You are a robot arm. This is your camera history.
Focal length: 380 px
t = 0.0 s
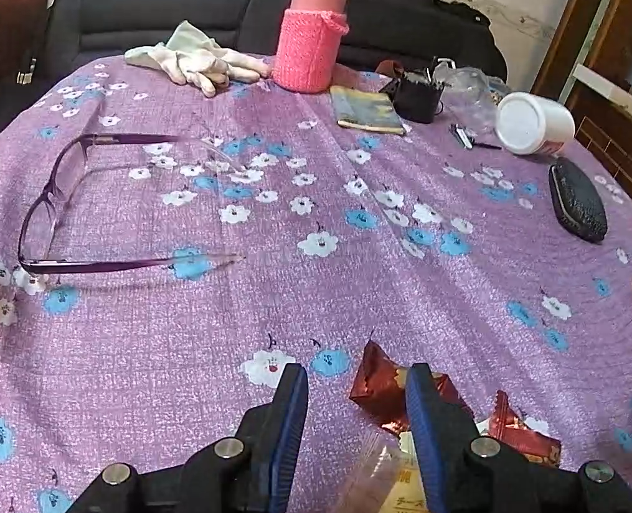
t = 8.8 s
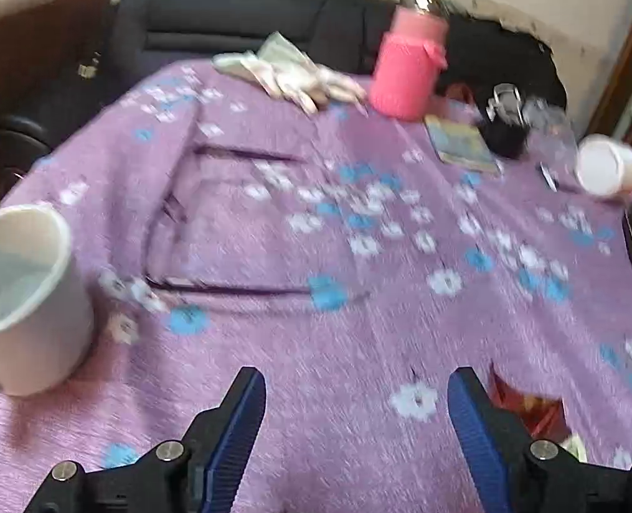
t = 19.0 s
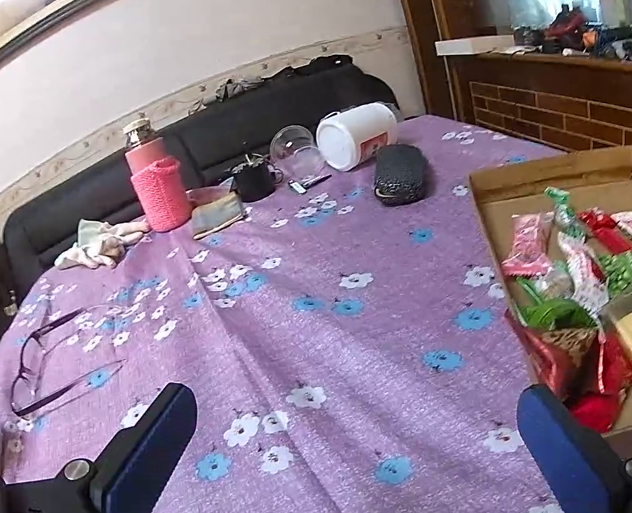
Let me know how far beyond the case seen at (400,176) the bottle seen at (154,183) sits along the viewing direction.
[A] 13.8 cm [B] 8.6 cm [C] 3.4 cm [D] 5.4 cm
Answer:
A
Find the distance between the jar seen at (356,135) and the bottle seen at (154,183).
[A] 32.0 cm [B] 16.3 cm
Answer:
A
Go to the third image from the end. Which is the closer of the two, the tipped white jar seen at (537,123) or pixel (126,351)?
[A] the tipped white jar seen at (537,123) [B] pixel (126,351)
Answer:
B
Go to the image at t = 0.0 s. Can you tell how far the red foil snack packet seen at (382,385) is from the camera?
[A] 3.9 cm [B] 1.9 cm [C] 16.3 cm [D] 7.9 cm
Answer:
C
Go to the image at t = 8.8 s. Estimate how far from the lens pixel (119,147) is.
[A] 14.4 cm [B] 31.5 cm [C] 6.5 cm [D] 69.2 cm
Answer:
B
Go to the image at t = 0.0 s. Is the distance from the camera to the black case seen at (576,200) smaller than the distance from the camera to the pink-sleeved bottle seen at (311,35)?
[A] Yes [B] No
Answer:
A
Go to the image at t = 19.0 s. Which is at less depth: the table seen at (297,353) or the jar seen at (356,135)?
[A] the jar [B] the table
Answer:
B
